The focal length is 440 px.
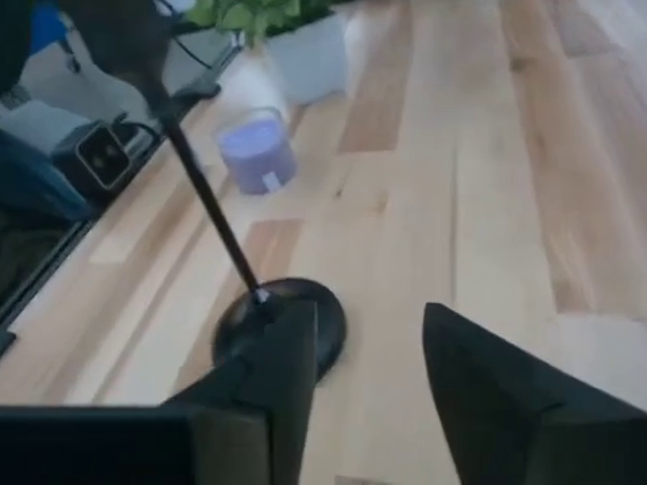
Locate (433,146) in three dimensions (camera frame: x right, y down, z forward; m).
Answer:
(0.079, -0.069, 0.315)

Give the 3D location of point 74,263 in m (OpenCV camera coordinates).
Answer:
(-0.181, 0.015, 0.319)

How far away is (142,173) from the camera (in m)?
0.40

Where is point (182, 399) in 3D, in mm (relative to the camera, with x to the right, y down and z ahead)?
(-20, 22, 62)

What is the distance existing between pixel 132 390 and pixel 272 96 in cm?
32.3

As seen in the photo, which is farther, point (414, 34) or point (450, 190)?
point (414, 34)

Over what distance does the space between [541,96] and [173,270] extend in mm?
296

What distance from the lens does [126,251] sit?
0.31 metres

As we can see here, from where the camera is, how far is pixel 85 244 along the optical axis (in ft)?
1.09

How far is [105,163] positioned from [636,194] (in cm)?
37.4

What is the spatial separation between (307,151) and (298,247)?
11.2 cm

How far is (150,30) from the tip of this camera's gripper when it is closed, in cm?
10.5

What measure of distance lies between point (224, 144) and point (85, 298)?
0.460 ft

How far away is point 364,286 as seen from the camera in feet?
0.77

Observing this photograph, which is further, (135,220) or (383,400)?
(135,220)

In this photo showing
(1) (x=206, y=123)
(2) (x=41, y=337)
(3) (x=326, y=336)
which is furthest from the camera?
(1) (x=206, y=123)

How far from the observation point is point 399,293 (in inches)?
8.90

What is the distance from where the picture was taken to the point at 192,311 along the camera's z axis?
25.3 cm

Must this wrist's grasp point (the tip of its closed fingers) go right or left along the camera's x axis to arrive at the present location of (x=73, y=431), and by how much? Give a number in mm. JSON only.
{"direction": "left", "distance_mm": 32}

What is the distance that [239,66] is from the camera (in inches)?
21.35

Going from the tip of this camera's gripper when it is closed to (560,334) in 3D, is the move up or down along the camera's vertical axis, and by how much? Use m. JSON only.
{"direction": "down", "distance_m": 0.021}

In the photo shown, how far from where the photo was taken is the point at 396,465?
0.17 meters

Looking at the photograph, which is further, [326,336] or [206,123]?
[206,123]

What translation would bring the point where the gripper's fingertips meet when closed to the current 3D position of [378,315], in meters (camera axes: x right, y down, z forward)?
(0.016, 0.017, 0.111)

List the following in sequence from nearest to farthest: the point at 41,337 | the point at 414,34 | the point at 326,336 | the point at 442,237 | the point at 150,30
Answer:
the point at 150,30, the point at 326,336, the point at 442,237, the point at 41,337, the point at 414,34

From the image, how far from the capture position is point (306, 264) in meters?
0.26
